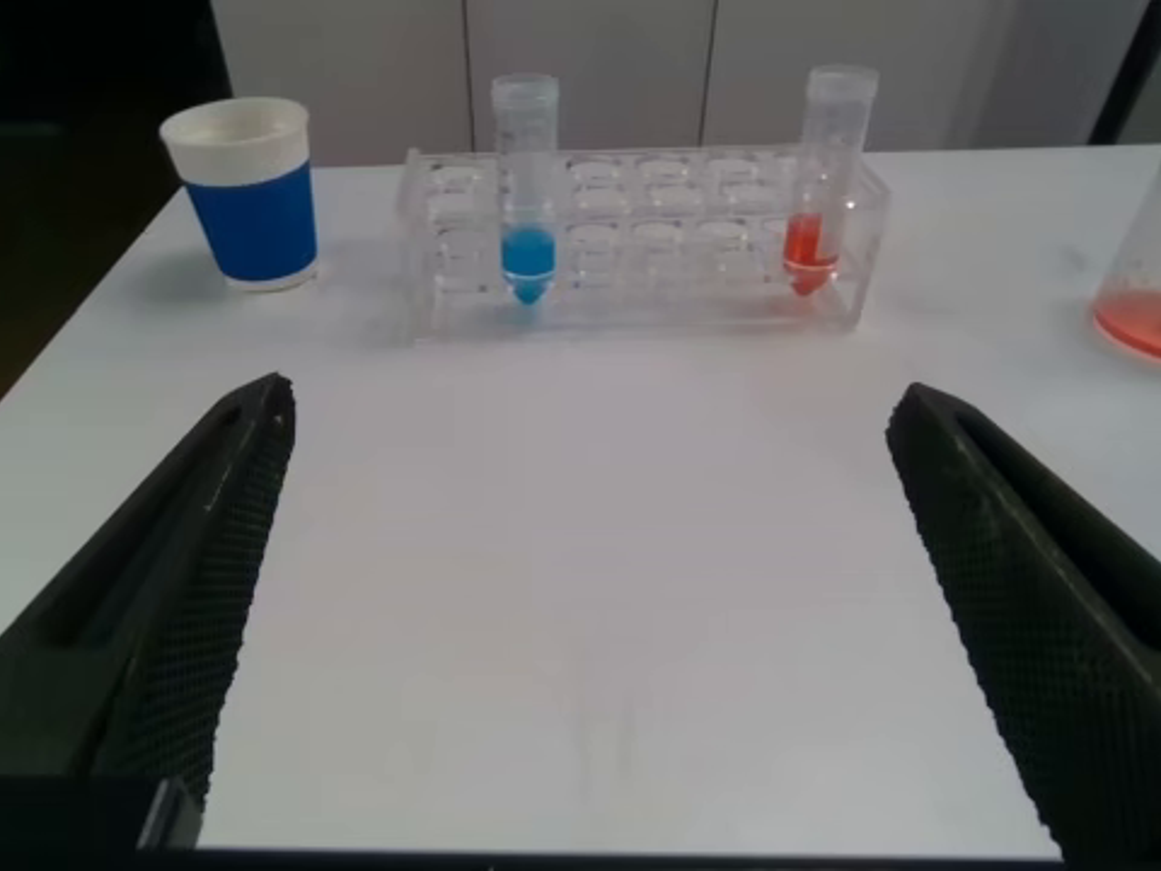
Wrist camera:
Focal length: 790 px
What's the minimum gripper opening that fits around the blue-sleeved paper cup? For the blue-sleeved paper cup, the width is 6.3 centimetres.
